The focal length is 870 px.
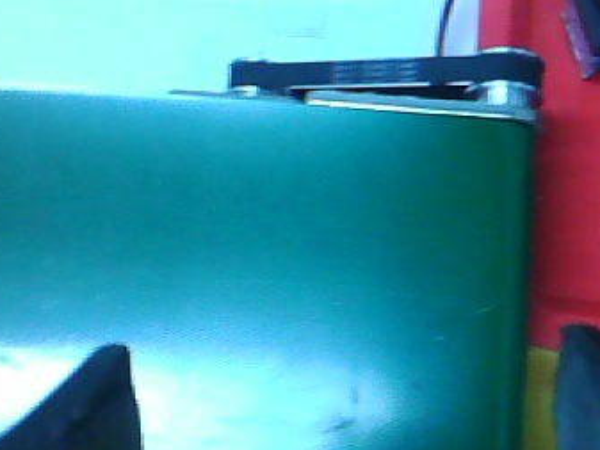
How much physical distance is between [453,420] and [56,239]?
0.468 feet

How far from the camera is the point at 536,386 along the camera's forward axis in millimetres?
331

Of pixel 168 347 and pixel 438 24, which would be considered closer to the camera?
pixel 168 347

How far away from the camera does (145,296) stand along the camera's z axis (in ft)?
0.958

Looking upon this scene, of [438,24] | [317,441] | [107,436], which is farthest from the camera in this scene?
[438,24]

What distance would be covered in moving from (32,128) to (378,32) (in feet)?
0.506

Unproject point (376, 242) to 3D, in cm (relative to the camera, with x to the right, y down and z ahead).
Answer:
(2.5, 0.6, 28.6)

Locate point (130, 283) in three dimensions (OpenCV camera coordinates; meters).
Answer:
(-0.055, 0.019, 0.294)

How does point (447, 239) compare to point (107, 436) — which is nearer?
point (107, 436)

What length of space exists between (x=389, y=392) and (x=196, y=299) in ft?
0.225

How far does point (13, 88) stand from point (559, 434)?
0.253m

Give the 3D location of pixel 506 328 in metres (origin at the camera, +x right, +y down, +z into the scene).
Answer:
(0.065, 0.032, 0.275)

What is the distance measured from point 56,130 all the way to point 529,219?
0.165 meters

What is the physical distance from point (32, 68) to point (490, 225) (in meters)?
0.227

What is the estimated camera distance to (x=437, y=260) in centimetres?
28.2

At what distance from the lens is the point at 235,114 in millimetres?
302

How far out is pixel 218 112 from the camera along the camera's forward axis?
0.303 meters

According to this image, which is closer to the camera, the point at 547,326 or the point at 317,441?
the point at 317,441

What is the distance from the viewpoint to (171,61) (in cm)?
39.0

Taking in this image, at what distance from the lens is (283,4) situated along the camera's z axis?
390 mm

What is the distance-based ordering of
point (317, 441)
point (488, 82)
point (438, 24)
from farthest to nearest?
point (438, 24) > point (488, 82) > point (317, 441)

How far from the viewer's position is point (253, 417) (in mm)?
279

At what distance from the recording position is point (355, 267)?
11.24 inches
